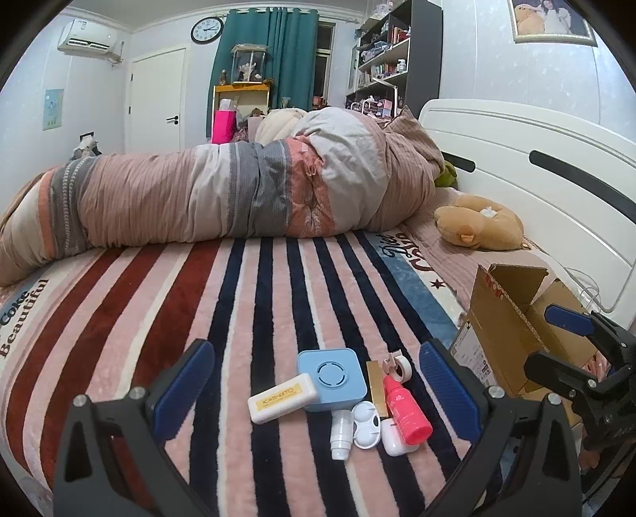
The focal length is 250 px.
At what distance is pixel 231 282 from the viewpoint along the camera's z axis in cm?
46.6

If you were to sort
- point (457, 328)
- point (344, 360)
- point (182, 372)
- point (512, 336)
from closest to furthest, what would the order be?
point (182, 372), point (512, 336), point (344, 360), point (457, 328)

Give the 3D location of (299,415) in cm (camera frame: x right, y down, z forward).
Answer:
(-2.1, 17.3, 25.1)

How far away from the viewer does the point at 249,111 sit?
2265 mm

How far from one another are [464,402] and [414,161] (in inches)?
26.41

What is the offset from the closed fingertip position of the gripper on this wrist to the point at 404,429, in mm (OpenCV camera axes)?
(90, 130, 70)

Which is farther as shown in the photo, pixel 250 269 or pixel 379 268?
pixel 379 268

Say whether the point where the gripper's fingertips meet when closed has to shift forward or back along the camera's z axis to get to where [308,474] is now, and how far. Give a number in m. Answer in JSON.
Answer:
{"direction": "forward", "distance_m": 0.057}

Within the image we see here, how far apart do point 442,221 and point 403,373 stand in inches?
16.33

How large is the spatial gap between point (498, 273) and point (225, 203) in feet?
1.777

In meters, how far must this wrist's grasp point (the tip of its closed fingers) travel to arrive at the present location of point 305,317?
0.276

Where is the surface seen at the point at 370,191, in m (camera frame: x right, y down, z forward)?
(0.132, -0.194, 0.576)

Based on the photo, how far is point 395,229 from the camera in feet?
2.514

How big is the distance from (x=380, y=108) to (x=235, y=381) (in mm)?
2227

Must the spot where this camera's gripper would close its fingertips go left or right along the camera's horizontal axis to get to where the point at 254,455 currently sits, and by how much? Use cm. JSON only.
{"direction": "left", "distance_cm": 6.7}

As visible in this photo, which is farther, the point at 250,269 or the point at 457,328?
the point at 250,269

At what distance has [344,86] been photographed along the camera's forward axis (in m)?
2.323

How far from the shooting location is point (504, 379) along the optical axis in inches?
7.27

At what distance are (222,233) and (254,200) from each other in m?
0.119

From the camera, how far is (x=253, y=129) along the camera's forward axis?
7.035ft

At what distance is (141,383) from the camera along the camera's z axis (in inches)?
9.31

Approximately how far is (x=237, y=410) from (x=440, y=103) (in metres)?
1.566

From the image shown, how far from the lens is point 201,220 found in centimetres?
51.8

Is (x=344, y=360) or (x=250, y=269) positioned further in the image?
(x=250, y=269)

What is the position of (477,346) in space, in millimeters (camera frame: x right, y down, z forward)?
(207, 100, 255)

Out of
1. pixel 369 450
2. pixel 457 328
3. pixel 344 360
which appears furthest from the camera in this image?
pixel 457 328

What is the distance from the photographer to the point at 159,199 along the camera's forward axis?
456 millimetres
